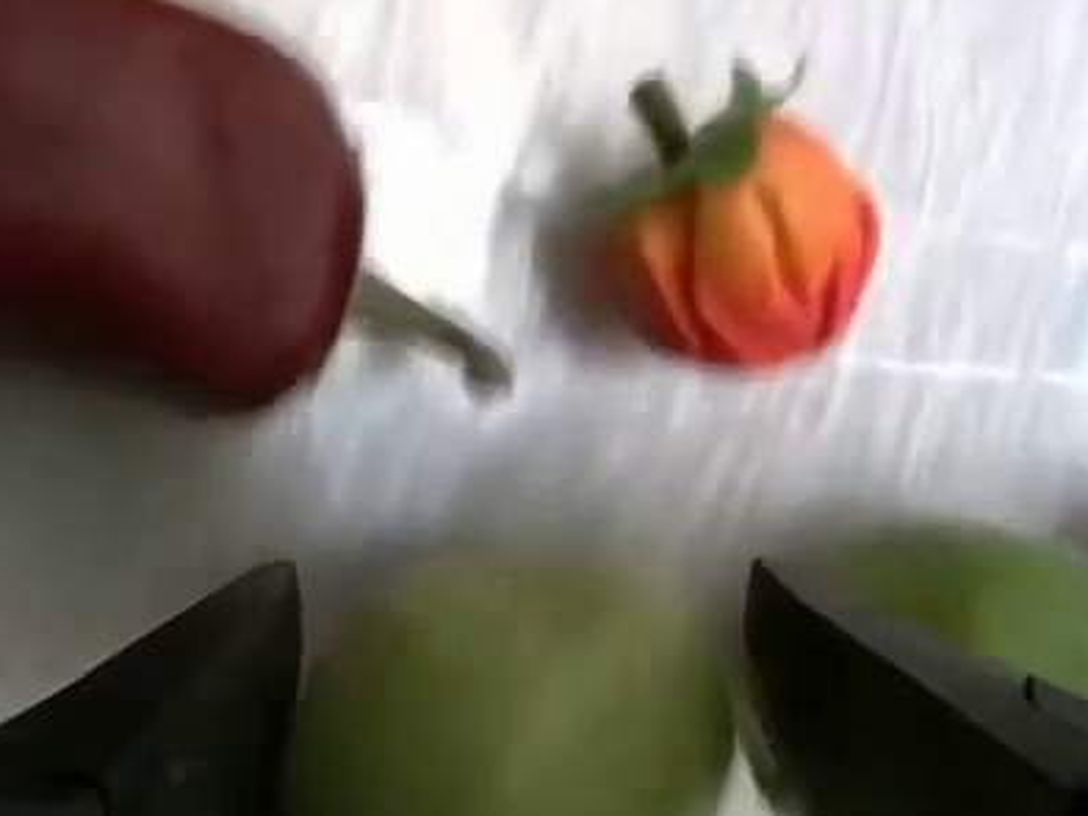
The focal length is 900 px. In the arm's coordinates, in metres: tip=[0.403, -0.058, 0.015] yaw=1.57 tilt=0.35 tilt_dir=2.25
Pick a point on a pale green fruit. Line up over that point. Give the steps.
Pale green fruit: pixel (499, 737)
Where the gripper would land: (519, 602)
Error right in the picture: about -0.010 m
Error up in the picture: about -0.007 m
Picture right, in the arm's axes = (cos(yaw), sin(yaw)) = (cos(1.57), sin(1.57)) = (0.001, 1.000)
Picture up, in the arm's axes = (-sin(yaw), cos(yaw)) = (-1.000, 0.001)
Move = error right * picture right + error up * picture up = -0.010 * (0.001, 1.000) + (-0.007) * (-1.000, 0.001) = (0.007, -0.010) m
Goal = tip + move = (0.403, -0.058) + (0.007, -0.010) = (0.410, -0.068) m
Length of the move = sqrt(0.007^2 + (-0.010)^2) = 0.012 m
Lined up to begin with (within 0.02 m)? 0.012 < 0.02, so yes
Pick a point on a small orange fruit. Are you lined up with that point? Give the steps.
Small orange fruit: pixel (754, 233)
Where the gripper would land: (519, 602)
Error right in the picture: about 0.023 m
Error up in the picture: about 0.043 m
Picture right, in the arm's axes = (cos(yaw), sin(yaw)) = (cos(1.57), sin(1.57)) = (0.001, 1.000)
Picture up, in the arm's axes = (-sin(yaw), cos(yaw)) = (-1.000, 0.001)
Move = error right * picture right + error up * picture up = 0.023 * (0.001, 1.000) + 0.043 * (-1.000, 0.001) = (-0.043, 0.023) m
Goal = tip + move = (0.403, -0.058) + (-0.043, 0.023) = (0.360, -0.035) m
Length of the move = sqrt((-0.043)^2 + 0.023^2) = 0.049 m
Lined up (within 0.02 m)? 0.049 >= 0.02, so no
